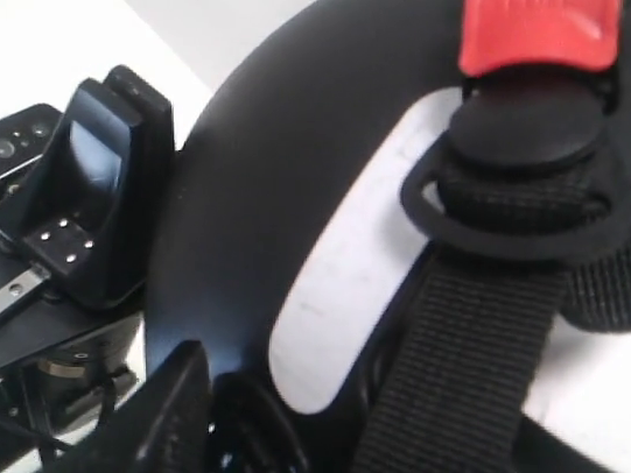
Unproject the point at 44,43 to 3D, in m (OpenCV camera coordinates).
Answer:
(-0.332, -0.237, 0.705)

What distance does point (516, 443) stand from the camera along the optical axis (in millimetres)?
77

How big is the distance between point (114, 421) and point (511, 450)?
0.055 metres

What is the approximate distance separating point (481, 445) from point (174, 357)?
58mm

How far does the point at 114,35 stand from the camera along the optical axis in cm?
75.2

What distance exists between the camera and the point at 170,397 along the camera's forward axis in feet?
0.301

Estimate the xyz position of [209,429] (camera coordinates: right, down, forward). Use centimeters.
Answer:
(-2.0, 3.6, 10.8)

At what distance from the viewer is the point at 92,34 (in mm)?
737

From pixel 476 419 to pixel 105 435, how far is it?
0.050 metres

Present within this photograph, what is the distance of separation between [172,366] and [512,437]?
58 millimetres

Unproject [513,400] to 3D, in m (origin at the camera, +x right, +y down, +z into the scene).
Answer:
(0.025, 0.021, 0.073)

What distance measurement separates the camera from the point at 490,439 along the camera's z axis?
0.072 meters

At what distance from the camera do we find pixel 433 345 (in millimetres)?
79

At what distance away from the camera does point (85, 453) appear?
0.076m

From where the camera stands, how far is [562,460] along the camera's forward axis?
0.075m

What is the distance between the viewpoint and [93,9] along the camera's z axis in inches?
29.46
